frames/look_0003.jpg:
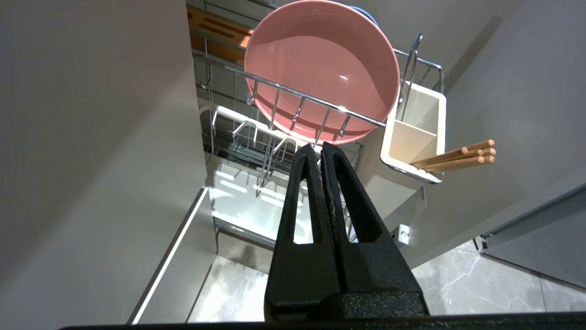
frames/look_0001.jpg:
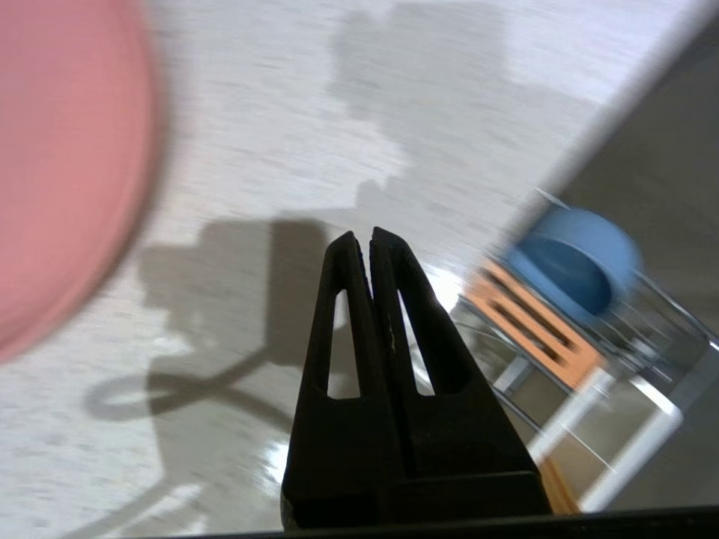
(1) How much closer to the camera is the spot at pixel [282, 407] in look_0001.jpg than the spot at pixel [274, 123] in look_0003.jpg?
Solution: 10.0 in
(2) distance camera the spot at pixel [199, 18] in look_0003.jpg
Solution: around 17.2 in
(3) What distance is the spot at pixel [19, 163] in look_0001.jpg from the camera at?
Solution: around 7.8 in
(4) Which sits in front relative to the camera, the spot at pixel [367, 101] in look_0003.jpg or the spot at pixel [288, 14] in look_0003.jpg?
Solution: the spot at pixel [288, 14] in look_0003.jpg
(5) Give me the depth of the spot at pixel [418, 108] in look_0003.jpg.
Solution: around 17.5 in
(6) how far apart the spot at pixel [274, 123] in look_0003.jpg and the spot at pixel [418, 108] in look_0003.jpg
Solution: around 8.5 in
